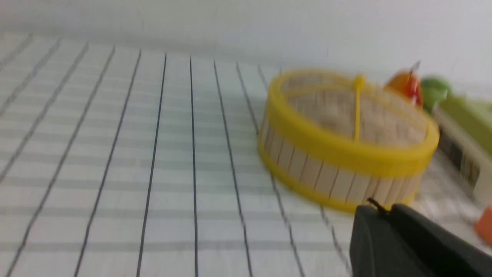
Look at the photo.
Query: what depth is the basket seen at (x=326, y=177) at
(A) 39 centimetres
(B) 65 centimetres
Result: (A)
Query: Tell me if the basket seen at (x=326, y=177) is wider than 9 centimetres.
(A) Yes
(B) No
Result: (A)
